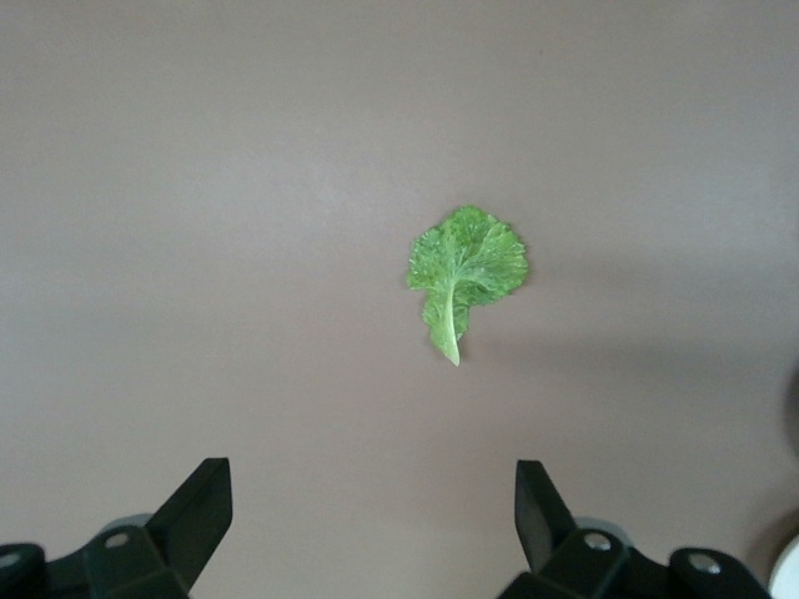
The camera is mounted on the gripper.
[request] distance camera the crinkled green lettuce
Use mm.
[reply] 528
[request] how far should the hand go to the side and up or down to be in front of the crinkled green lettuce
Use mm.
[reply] right: 79, up: 77
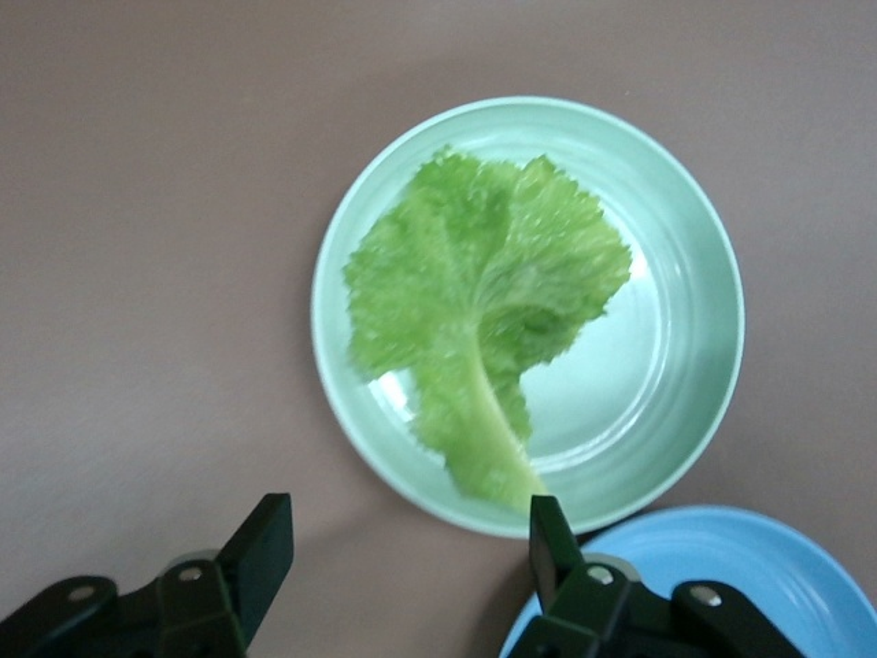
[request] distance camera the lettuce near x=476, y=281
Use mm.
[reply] 243
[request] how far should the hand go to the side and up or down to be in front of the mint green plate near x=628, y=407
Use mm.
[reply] right: 102, up: 18
